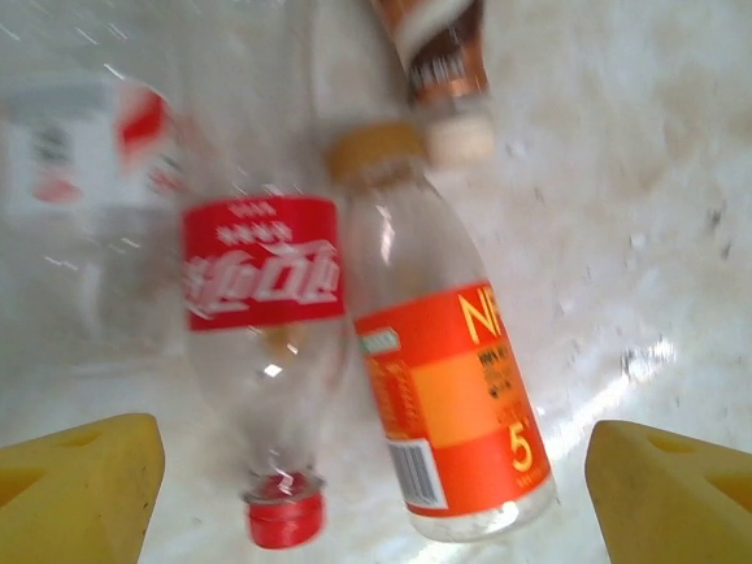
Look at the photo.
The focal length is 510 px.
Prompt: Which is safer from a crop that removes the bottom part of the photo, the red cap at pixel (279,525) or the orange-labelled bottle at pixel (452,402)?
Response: the orange-labelled bottle

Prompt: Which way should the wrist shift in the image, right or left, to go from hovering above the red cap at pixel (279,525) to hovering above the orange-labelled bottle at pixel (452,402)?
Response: right

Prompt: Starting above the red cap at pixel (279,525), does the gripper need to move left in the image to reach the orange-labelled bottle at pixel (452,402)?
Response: no

